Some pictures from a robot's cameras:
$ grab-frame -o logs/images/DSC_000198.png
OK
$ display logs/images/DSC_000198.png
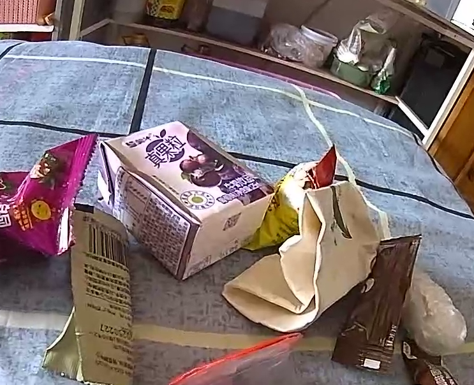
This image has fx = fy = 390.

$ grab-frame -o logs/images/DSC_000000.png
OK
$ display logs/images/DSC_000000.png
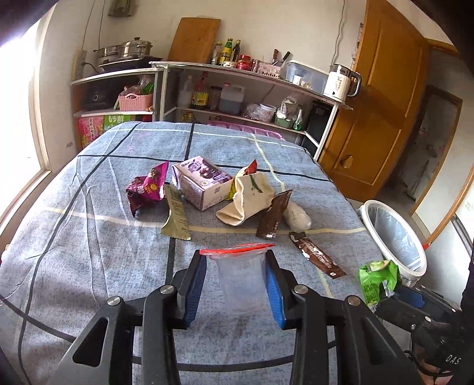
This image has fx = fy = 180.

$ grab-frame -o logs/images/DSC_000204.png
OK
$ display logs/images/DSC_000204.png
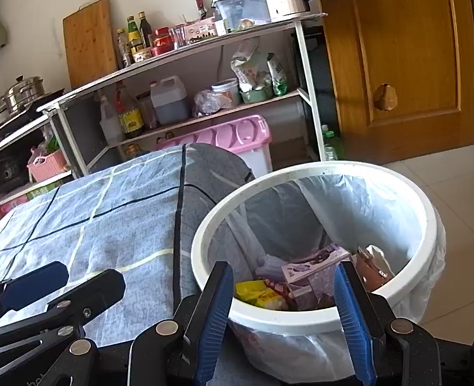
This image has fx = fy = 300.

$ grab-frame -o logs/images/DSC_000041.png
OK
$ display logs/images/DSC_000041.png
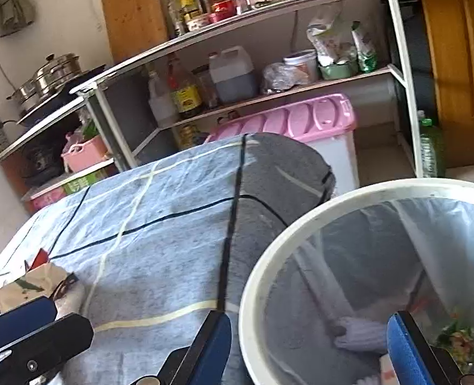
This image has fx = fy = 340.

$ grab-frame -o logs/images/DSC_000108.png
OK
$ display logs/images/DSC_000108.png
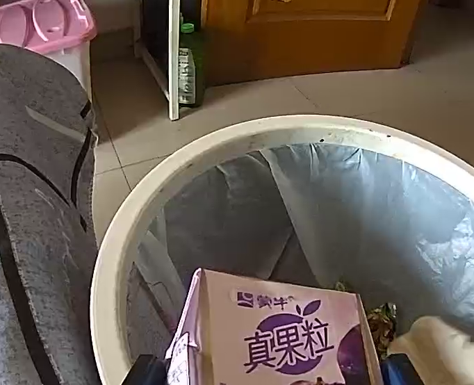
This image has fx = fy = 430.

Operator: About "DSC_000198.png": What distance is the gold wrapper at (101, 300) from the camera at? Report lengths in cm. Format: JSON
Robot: {"value_cm": 13.1}
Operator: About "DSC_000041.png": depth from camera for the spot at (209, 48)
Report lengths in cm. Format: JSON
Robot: {"value_cm": 133.5}
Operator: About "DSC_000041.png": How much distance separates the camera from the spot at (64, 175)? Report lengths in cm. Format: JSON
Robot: {"value_cm": 137.1}
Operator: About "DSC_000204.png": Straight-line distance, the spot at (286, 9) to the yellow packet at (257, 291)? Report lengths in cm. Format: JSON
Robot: {"value_cm": 93.0}
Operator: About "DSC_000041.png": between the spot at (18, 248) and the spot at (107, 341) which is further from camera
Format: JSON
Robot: {"value": "spot at (18, 248)"}
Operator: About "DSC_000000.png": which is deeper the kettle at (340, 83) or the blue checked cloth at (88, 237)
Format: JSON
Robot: {"value": "kettle"}
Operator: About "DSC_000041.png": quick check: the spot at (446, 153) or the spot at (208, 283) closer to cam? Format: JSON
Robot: {"value": "spot at (208, 283)"}
